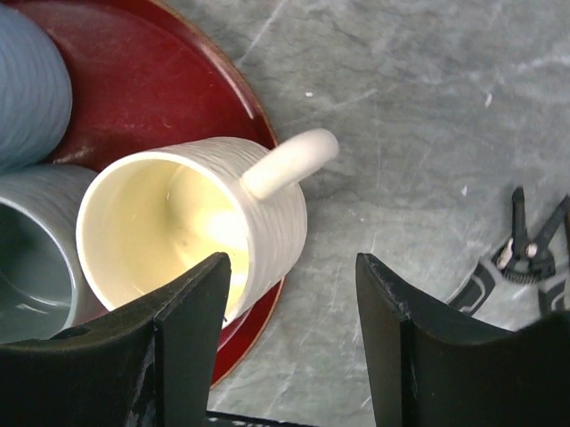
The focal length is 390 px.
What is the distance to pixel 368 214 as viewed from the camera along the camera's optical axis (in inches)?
11.01

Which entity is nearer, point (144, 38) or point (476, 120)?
point (144, 38)

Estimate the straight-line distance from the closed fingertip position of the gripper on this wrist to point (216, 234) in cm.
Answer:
11.2

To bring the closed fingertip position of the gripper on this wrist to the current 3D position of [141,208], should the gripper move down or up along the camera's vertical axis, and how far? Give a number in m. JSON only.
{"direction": "up", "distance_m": 0.021}

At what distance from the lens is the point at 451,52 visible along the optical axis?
10.23 inches

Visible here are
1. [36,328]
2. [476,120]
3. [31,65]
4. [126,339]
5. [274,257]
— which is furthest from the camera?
[476,120]

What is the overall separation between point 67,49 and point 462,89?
264 millimetres

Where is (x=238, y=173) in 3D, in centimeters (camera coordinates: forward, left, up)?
(17.8, 2.1, 1.9)

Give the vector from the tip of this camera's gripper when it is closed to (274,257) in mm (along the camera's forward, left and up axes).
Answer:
(41, 8, -4)

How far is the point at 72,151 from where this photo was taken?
0.857ft

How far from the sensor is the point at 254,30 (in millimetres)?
253

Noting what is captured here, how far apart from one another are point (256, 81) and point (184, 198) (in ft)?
0.300

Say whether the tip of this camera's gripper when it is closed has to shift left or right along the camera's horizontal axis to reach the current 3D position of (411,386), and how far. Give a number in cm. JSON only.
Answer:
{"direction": "right", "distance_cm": 2.1}

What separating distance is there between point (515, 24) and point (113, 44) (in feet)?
0.886

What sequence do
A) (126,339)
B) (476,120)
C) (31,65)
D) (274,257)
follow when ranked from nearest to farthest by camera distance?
(126,339) < (274,257) < (31,65) < (476,120)

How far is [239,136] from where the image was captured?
26.2cm

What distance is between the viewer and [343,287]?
29.0cm

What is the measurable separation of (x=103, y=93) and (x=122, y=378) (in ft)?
0.769

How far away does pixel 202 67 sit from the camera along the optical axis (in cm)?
25.2

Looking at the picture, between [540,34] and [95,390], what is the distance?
327 millimetres

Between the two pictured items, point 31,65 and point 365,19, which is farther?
point 365,19

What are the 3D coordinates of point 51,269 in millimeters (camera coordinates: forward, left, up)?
(267, 157, -38)

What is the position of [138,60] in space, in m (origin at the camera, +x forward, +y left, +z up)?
(0.251, 0.093, 0.098)

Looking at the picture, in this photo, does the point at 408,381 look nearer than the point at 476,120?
Yes

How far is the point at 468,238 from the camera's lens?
0.286 metres

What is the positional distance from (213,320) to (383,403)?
0.057m

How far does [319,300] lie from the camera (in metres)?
0.291
